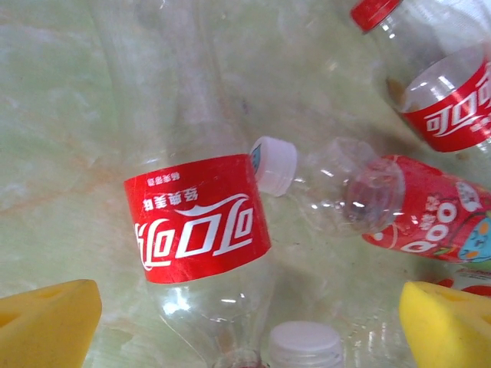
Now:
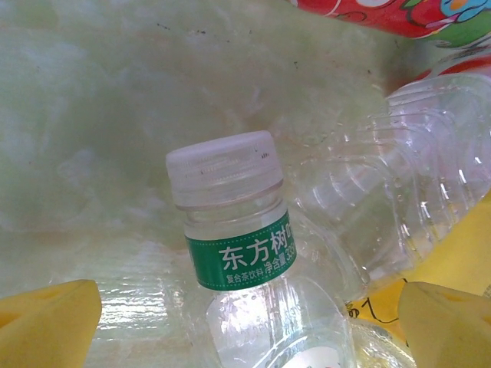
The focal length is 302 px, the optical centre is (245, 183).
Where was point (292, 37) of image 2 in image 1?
[353, 246]
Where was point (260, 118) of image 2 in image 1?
[324, 302]
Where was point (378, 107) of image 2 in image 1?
hidden
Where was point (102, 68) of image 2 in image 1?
hidden
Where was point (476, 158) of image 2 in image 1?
out of view
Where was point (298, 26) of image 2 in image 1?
[358, 239]
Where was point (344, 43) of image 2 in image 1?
[388, 250]
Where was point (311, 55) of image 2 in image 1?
[364, 259]
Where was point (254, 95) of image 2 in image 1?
[322, 285]
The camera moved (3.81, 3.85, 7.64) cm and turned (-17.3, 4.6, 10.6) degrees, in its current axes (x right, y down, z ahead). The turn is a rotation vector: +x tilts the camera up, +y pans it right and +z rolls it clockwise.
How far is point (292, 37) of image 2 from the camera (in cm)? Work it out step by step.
Match in image 1: (353, 246)
Lens distortion: small
With the camera's turn undone = (353, 246) rotated by (17.3, -4.6, -10.6) degrees = (327, 136)
Parallax in y = 136 - 37 = 99 px
Pixels from centre = 136 - 183 = -47 px
Depth = (focal length * move down - pixels from centre * move ahead) / parallax = (302 * 3.85 - (-47) * 7.64) / 99 = (1162.7 - (-359.08)) / 99 = 1521.78 / 99 = 15.4 cm
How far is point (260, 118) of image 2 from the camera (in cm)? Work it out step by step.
Match in image 1: (324, 302)
Lens distortion: small
With the camera's turn undone = (324, 302) rotated by (17.3, -4.6, -10.6) degrees = (305, 192)
Parallax in y = 192 - 118 = 74 px
Pixels from centre = 192 - 183 = 9 px
Depth = (focal length * move down - pixels from centre * move ahead) / parallax = (302 * 3.85 - 9 * 7.64) / 74 = (1162.7 - 68.76) / 74 = 1093.94 / 74 = 14.8 cm
